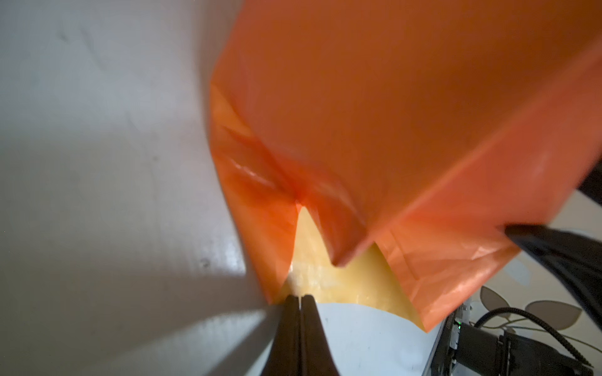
Comparing pixel column 324, row 323 with pixel column 191, row 309, the object at greater depth is pixel column 324, row 323.
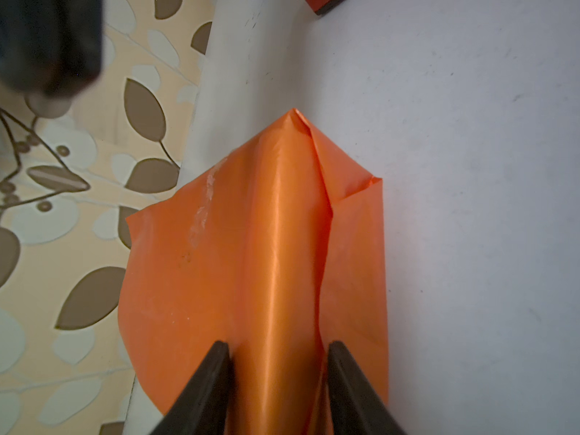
Comparing pixel column 302, row 394 with pixel column 487, row 195, the object at greater depth is pixel column 487, row 195.
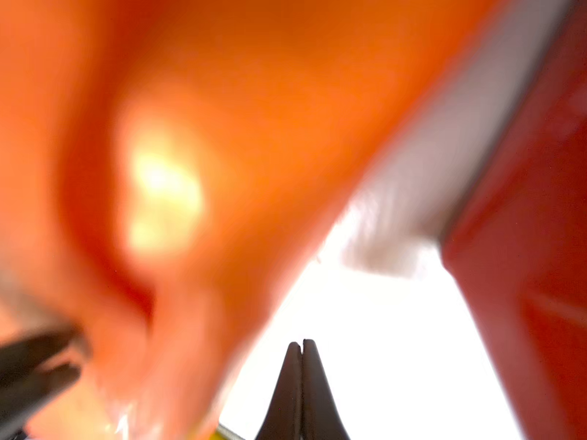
Comparing pixel column 420, row 110 with pixel column 334, row 339, the object at greater depth is pixel column 334, row 339.
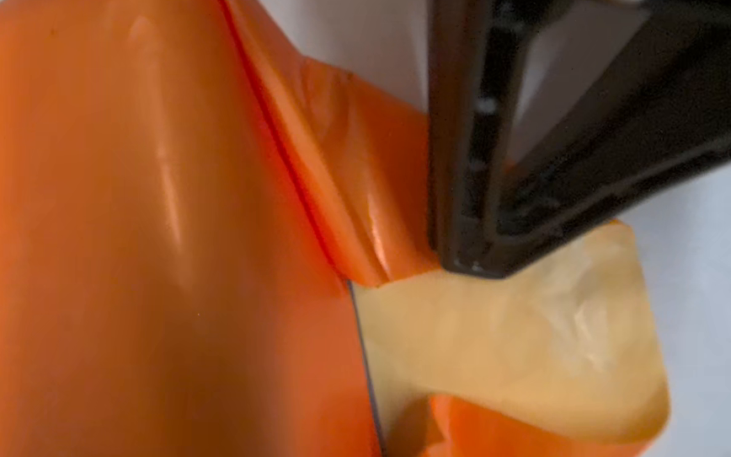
Comparing pixel column 88, row 158 with pixel column 718, row 451, the object at greater depth is pixel column 718, row 451.
